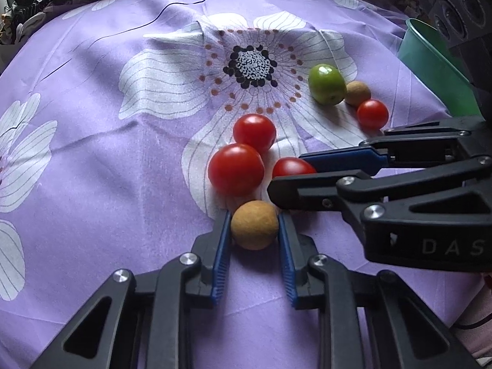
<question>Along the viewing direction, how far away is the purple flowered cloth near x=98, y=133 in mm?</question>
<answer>120</answer>
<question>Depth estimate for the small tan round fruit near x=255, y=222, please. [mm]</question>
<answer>102</answer>
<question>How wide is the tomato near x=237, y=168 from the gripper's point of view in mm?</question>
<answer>31</answer>
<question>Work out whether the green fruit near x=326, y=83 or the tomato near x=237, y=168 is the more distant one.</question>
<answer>green fruit</answer>
